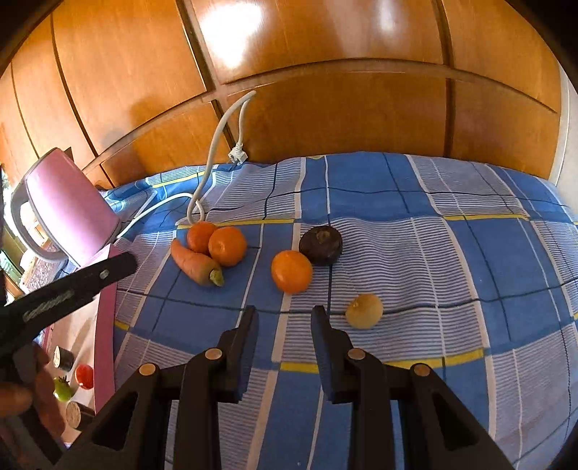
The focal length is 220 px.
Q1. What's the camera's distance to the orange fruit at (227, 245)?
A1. 212 mm

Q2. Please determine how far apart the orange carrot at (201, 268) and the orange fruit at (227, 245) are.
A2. 35 mm

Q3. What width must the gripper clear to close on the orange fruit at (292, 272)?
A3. 35 mm

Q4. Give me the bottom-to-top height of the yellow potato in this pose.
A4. 18 mm

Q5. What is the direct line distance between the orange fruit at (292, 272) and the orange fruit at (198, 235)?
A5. 117 mm

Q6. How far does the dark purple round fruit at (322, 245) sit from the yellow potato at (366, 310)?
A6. 72 mm

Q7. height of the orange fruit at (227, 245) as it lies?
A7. 29 mm

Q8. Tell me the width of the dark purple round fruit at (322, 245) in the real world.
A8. 40 mm

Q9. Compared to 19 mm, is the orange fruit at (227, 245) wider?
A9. yes

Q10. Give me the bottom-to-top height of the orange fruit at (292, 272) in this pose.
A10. 23 mm

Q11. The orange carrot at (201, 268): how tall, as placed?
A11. 23 mm

